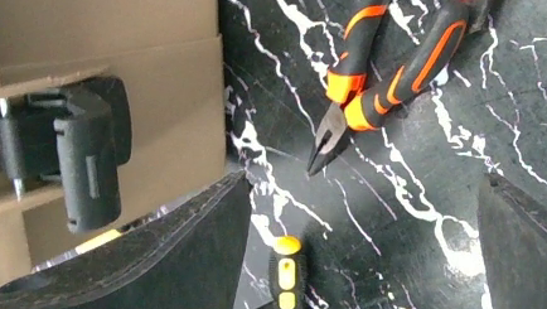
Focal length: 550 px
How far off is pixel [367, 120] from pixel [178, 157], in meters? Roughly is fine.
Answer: 0.14 meters
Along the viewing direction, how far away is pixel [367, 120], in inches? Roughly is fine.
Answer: 11 inches
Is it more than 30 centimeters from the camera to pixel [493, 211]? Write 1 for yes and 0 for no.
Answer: 0
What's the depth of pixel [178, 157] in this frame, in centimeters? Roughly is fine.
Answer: 37 centimeters
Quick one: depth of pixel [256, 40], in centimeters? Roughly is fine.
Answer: 36 centimeters
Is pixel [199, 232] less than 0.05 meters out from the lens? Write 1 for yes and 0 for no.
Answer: 0
